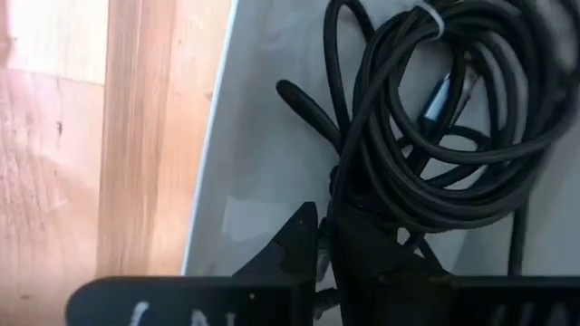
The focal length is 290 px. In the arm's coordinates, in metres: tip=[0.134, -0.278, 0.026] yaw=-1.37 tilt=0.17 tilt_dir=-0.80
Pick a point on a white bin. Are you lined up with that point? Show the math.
White bin: pixel (268, 158)
Where the gripper would land: (302, 186)
Error right in the picture ≈ -0.017 m
Error up in the picture ≈ 0.014 m
Picture right, in the arm's axes = (cos(yaw), sin(yaw)) = (cos(-1.37), sin(-1.37)) = (0.199, -0.980)
Picture up, in the arm's axes = (-sin(yaw), cos(yaw)) = (0.980, 0.199)
Move = error right × picture right + error up × picture up = -0.017 × (0.199, -0.980) + 0.014 × (0.980, 0.199) = (0.010, 0.019) m
Target = tip + move = (0.134, -0.278) + (0.010, 0.019) = (0.144, -0.259) m
Length of the move = √(0.010² + 0.019²) = 0.021 m
Lined up (within 0.02 m)? 0.021 ≥ 0.02, so no
